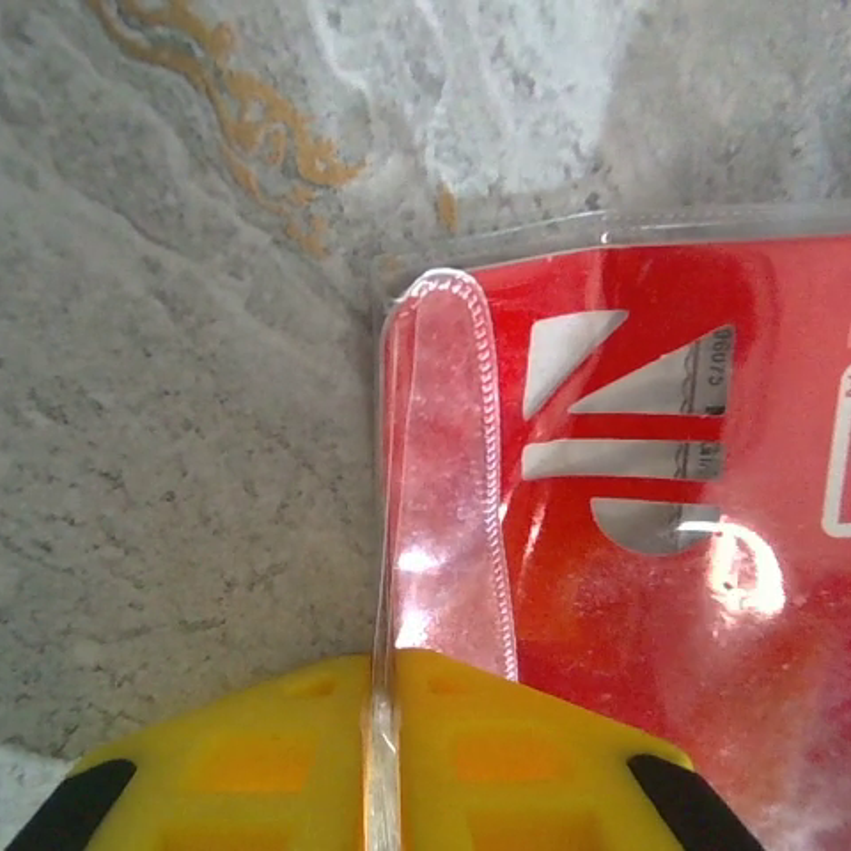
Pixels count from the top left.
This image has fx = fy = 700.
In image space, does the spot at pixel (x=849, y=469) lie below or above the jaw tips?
above

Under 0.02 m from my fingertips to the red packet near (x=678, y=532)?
no

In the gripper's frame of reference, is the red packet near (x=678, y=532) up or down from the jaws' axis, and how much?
0.021 m up

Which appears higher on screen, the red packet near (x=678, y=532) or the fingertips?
the red packet near (x=678, y=532)

